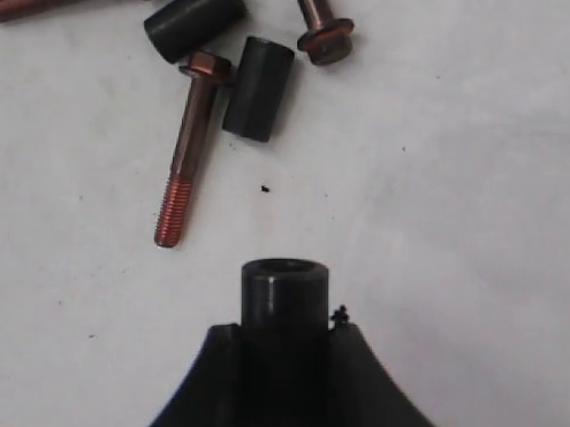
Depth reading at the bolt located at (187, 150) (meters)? 0.210 m.
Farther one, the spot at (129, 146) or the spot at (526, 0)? The spot at (129, 146).
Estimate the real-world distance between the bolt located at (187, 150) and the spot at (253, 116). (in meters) 0.030 m.
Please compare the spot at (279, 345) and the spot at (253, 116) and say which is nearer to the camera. The spot at (279, 345).
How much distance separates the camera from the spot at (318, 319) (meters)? 0.108 m.
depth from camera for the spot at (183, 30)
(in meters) 0.198 m.
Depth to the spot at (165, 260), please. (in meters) 0.226 m.
